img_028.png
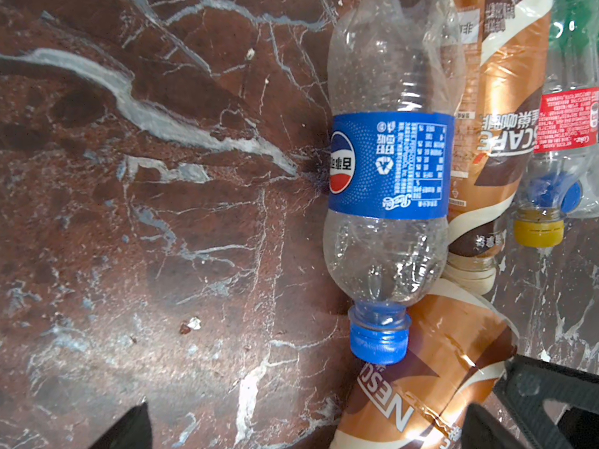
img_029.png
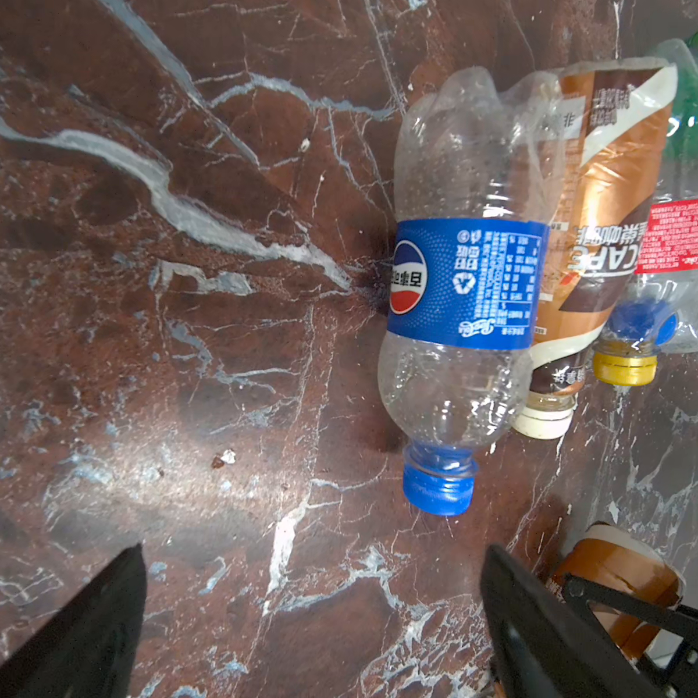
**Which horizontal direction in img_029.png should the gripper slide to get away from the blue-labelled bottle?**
Left

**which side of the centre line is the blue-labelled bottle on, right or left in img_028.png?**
Right

